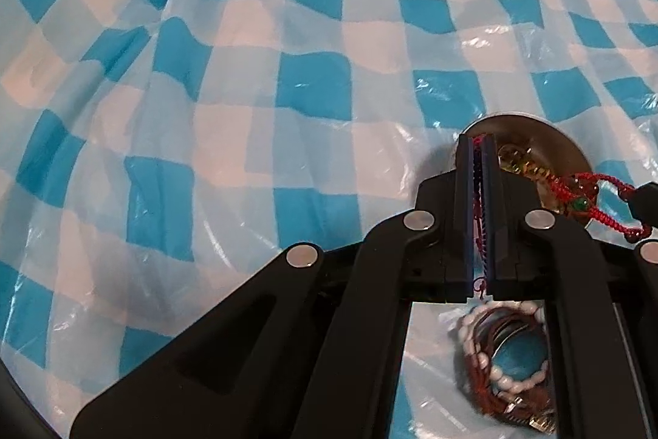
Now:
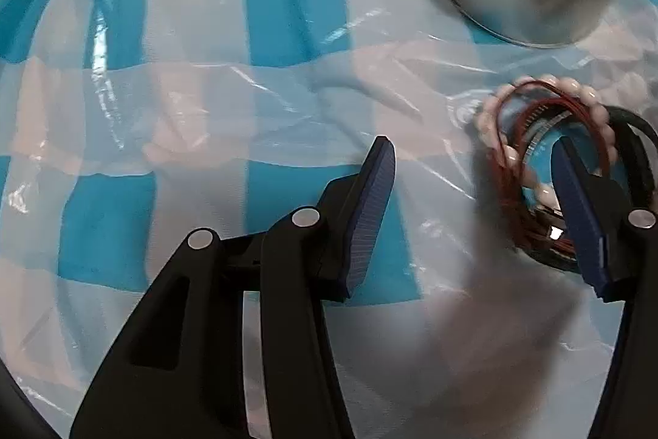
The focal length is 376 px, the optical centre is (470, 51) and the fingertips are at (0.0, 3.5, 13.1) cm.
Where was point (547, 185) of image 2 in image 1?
[508, 377]
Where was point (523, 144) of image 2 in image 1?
[492, 350]
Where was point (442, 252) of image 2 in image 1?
[435, 418]
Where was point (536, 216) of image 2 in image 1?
[499, 398]
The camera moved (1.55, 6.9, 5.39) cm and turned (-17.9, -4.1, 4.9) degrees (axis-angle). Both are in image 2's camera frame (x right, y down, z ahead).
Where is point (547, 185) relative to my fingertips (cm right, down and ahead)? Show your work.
Same point in image 1: (508, 377)
Lens distortion: too large to triangulate
Estimated depth ≈ 13.3 cm
Right of the camera ≈ 2.9 cm
Down from the camera ≈ 5.1 cm
Offset = (right, down, depth) - fingertips = (2.9, 5.1, 13.3) - (0.0, 3.5, 13.1) = (2.9, 1.6, 0.2) cm
Between the fingers? maybe
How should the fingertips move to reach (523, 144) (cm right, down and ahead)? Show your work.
Same point in image 1: (492, 350)
Lens distortion: too large to triangulate
Estimated depth ≈ 14.4 cm
Right of the camera ≈ 2.1 cm
Down from the camera ≈ 3.7 cm
Offset = (right, down, depth) - fingertips = (2.1, 3.7, 14.4) - (0.0, 3.5, 13.1) = (2.1, 0.2, 1.3) cm
Between the fingers? maybe
